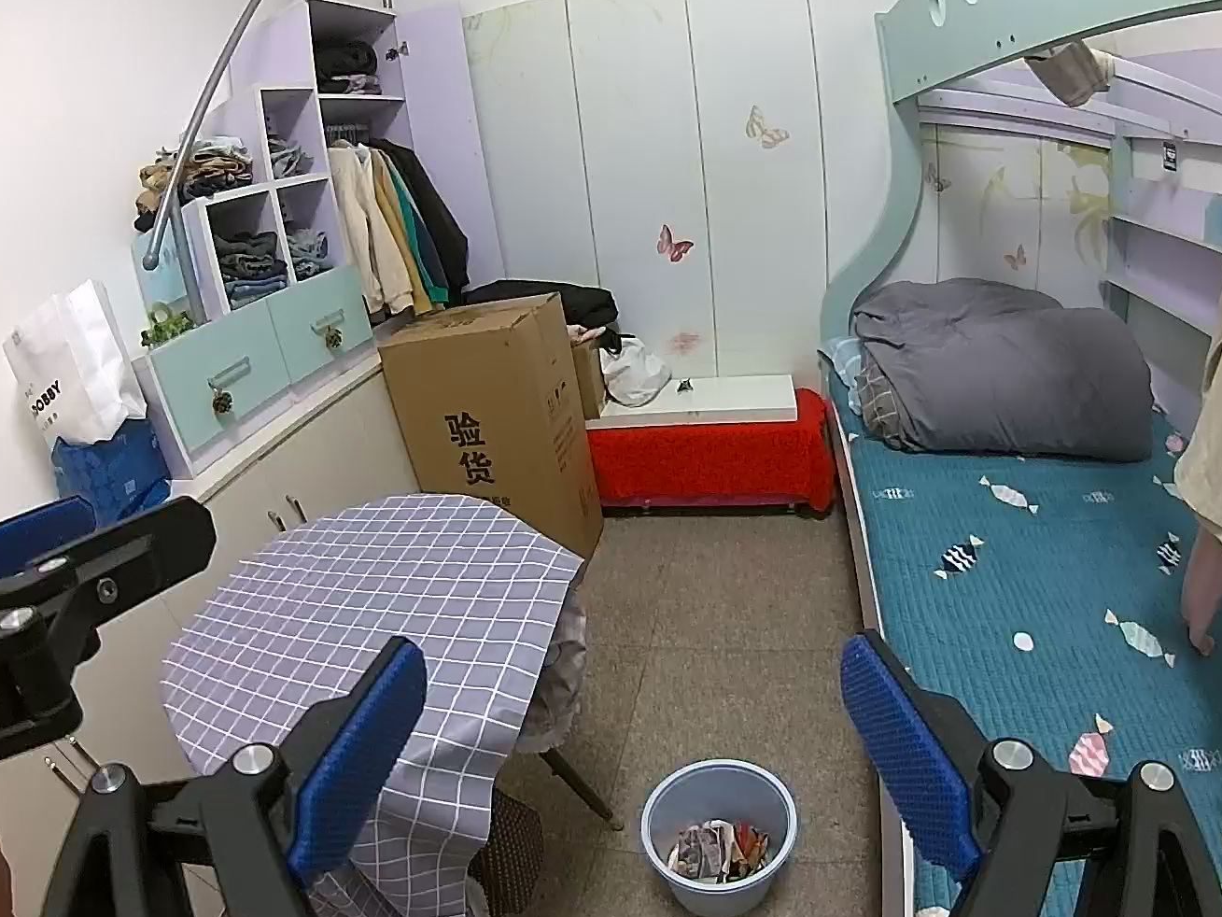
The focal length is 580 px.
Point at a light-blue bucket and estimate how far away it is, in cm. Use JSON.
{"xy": [721, 789], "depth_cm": 91.6}
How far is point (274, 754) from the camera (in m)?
0.07
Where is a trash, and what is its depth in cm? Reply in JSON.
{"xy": [715, 853], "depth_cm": 85.9}
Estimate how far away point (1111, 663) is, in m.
0.67
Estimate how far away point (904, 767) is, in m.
0.08
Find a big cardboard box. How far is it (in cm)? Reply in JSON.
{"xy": [482, 385], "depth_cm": 144.7}
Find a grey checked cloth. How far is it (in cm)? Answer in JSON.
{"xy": [451, 574], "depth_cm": 71.2}
